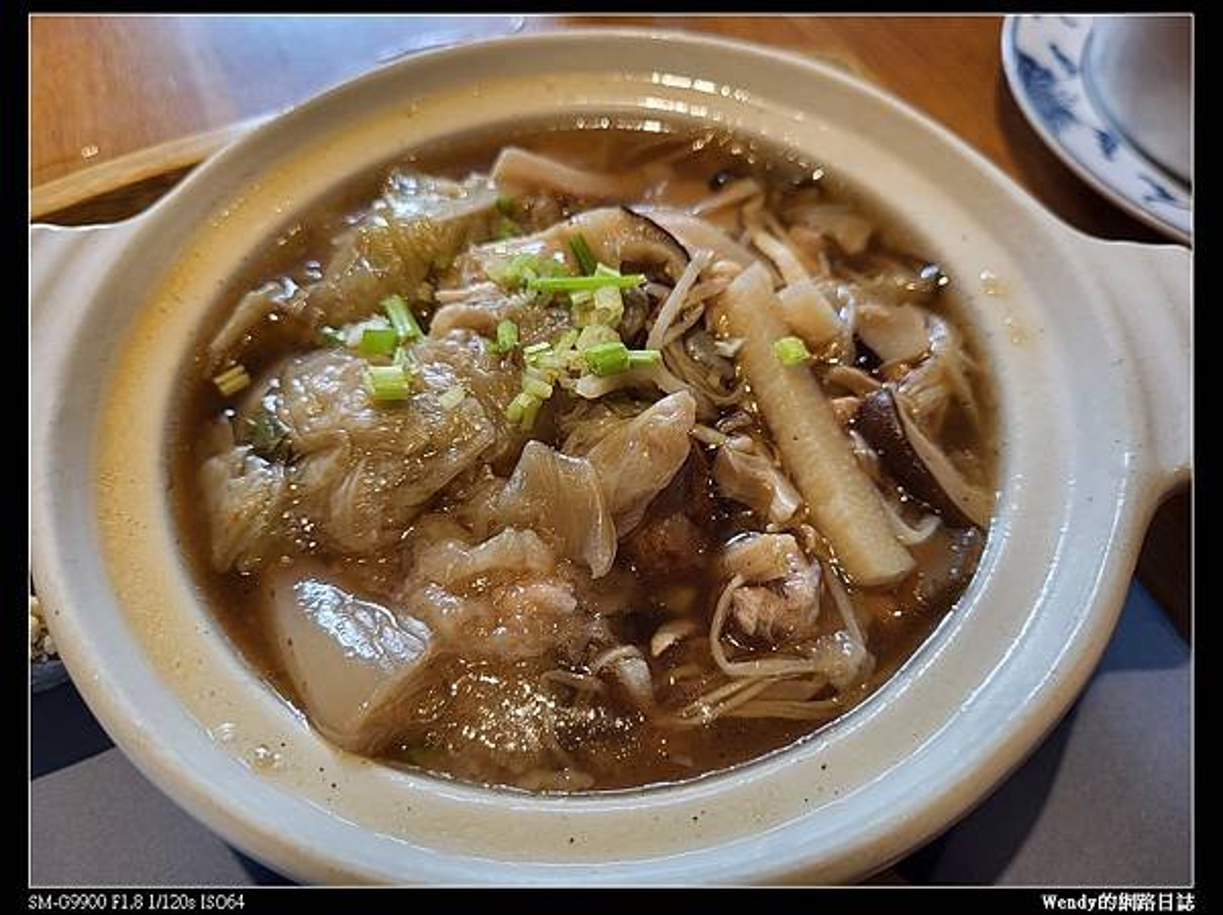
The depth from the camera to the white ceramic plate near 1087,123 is 39.3 cm.
